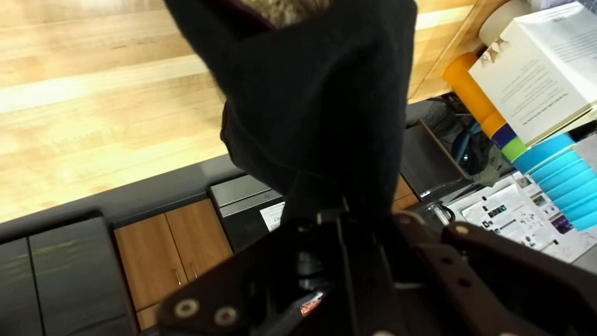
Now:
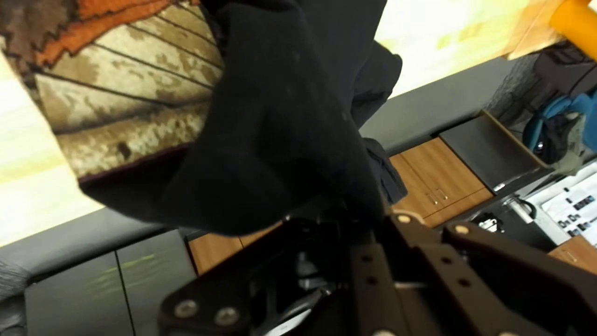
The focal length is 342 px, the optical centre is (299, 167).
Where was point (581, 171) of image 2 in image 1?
[498, 182]
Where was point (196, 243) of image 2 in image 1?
[122, 232]
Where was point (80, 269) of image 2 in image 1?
out of view
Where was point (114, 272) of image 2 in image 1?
[25, 259]
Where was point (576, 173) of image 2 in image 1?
[493, 185]
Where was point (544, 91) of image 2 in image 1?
hidden
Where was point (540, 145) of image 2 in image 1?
[465, 157]
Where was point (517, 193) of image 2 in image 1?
[440, 200]
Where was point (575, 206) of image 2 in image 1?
[490, 214]
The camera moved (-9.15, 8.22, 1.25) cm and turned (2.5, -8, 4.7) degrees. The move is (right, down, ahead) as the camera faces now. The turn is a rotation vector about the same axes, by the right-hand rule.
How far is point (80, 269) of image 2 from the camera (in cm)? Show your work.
In image 1: out of view, so can't triangulate
Estimated depth: about 210.3 cm
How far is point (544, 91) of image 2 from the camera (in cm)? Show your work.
In image 1: hidden, so can't triangulate
Estimated depth: about 289.4 cm
